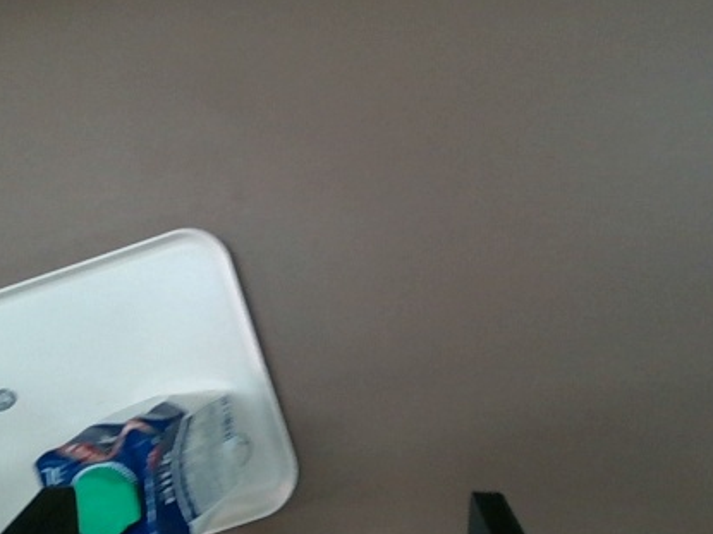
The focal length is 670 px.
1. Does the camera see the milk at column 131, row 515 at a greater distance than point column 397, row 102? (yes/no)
No.
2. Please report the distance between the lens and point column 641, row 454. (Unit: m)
0.50 metres.
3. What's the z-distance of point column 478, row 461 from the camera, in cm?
50 centimetres.
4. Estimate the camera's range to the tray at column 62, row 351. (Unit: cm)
50 centimetres.
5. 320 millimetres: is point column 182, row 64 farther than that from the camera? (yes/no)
Yes.
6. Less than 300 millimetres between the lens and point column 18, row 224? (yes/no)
No.
